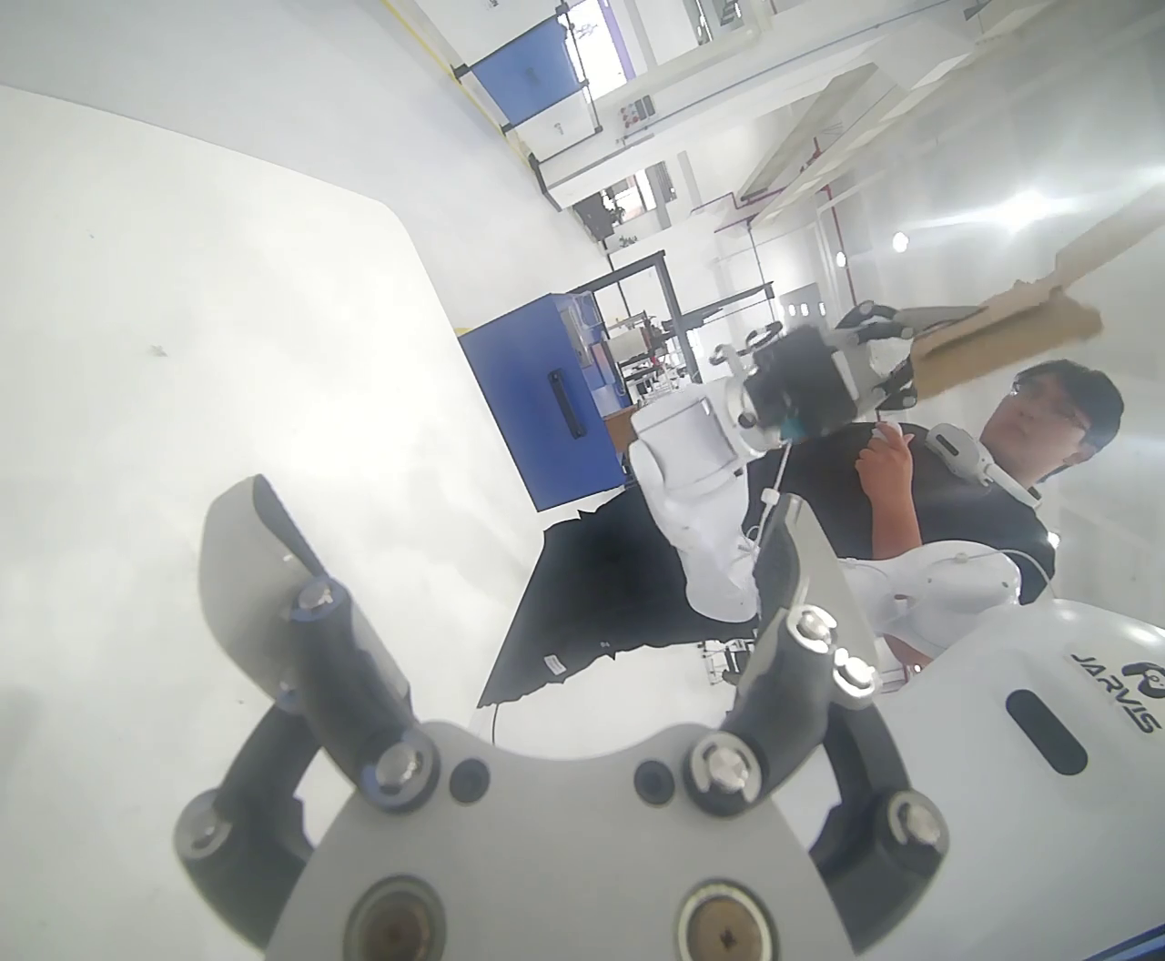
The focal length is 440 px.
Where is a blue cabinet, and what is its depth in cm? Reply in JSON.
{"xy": [546, 401], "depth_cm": 86.5}
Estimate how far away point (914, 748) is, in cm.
33.2
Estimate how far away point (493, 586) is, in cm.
58.8
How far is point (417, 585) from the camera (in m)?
0.447
